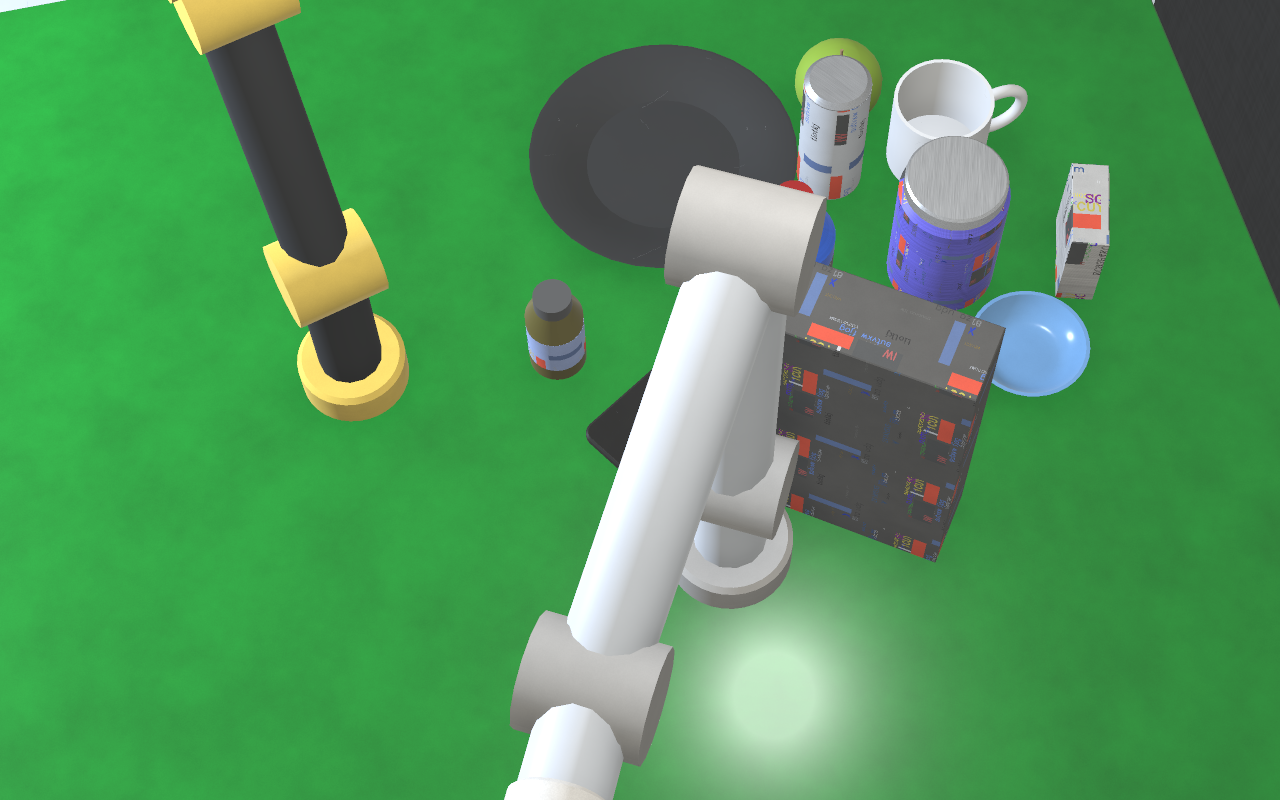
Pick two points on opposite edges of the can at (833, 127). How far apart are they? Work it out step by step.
Physical span ≈ 5.2 cm
Edges: (800, 124), (866, 130)
Apparent span = √((866 - 800)² + (130 - 124)²) = 66 px
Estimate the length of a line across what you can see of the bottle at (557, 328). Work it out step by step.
Physical span ≈ 4.4 cm
Edges: (526, 332), (583, 326)
Apparent span = √((583 - 526)² + (332 - 326)²) = 57 px
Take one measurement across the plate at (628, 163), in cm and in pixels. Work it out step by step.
Physical span ≈ 21.9 cm
Edges: (550, 216), (757, 76)
Apparent span = √((757 - 550)² + (216 - 76)²) = 250 px
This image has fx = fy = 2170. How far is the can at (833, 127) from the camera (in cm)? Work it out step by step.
Distance = focal length × physical span / apparent span = 2170 × 5.2 / 66 = 171.0 cm
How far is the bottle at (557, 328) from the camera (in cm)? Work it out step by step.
Distance = focal length × physical span / apparent span = 2170 × 4.4 / 57 = 167.5 cm
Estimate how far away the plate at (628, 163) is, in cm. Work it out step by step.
Distance = focal length × physical span / apparent span = 2170 × 21.9 / 250 = 190.1 cm
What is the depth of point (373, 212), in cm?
179.3
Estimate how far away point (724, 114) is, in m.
1.824
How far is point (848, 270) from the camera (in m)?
1.758
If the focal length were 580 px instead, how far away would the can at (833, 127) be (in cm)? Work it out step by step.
Distance = focal length × physical span / apparent span = 580 × 5.2 / 66 = 45.7 cm
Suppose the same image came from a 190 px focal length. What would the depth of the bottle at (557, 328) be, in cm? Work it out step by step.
Distance = focal length × physical span / apparent span = 190 × 4.4 / 57 = 14.7 cm
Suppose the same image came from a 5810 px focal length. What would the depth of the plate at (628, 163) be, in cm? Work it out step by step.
Distance = focal length × physical span / apparent span = 5810 × 21.9 / 250 = 509.0 cm
